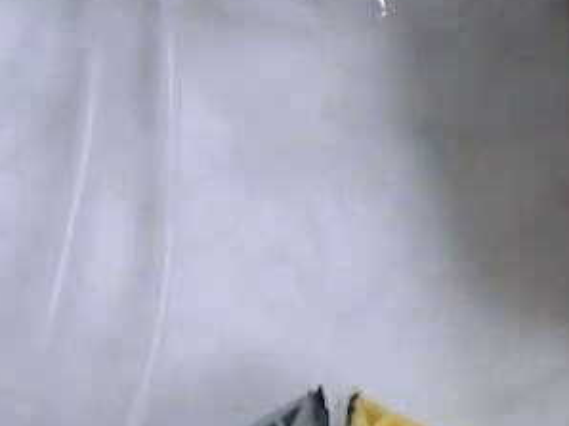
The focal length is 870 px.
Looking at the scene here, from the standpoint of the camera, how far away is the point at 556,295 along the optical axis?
148mm

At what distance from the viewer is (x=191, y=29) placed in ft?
0.54

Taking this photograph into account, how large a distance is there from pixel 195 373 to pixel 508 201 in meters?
0.06

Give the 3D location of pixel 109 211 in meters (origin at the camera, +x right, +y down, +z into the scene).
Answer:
(-0.032, 0.000, 0.163)

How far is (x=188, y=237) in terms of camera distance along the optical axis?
16.0cm

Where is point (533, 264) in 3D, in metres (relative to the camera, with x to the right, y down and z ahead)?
(0.044, 0.009, 0.150)

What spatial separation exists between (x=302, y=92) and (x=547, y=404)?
0.07 meters

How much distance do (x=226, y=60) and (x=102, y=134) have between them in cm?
2.7

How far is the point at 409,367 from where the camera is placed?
0.15 m

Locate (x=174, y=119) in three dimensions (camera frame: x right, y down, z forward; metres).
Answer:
(-0.020, -0.017, 0.164)

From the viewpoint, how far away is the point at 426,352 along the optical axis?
0.492 ft

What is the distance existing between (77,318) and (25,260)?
0.01 meters

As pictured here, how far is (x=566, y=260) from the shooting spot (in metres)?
0.15

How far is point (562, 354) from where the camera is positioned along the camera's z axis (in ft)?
0.48

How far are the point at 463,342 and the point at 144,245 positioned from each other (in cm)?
6.0

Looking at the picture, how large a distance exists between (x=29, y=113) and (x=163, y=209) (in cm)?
3.1

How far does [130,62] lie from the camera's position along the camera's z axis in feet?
0.54

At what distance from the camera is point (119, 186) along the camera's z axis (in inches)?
6.43
